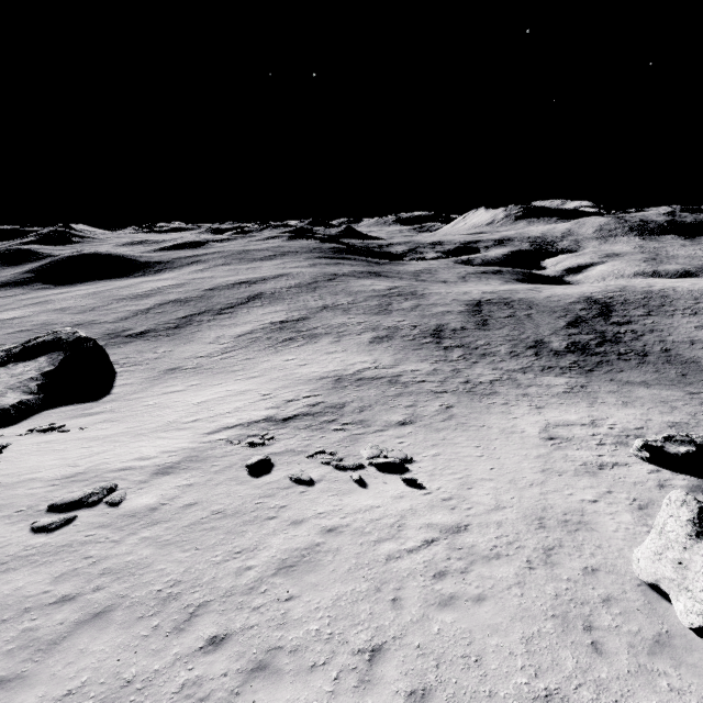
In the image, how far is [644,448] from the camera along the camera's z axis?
1670cm

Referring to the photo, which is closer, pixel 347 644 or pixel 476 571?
pixel 347 644

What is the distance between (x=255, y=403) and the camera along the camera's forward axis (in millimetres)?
24922

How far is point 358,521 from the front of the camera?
1138 centimetres

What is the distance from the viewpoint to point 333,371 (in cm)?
3166

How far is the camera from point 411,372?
103ft

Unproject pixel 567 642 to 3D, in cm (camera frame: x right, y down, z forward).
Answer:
(447, 602, 728)

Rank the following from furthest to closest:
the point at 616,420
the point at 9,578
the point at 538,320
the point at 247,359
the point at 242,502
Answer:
the point at 538,320
the point at 247,359
the point at 616,420
the point at 242,502
the point at 9,578

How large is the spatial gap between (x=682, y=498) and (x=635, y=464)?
1015 cm

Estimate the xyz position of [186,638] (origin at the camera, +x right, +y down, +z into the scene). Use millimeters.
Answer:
(-3470, 6030, 7379)

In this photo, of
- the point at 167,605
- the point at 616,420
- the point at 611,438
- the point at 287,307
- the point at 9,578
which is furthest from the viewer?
the point at 287,307

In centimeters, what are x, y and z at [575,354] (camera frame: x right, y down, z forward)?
(2452, 30, 3856)

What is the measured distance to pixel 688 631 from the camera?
7.56m

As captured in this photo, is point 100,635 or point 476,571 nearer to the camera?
point 100,635

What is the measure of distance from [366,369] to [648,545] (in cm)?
2438

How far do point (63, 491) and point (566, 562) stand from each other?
1724cm

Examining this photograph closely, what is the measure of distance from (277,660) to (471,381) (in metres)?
26.0

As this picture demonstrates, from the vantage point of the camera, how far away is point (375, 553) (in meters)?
9.87

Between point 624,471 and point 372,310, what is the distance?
44102mm

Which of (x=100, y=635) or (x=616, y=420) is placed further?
(x=616, y=420)

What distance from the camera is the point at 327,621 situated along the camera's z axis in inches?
306

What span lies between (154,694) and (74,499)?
880 centimetres

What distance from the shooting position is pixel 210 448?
1769 centimetres
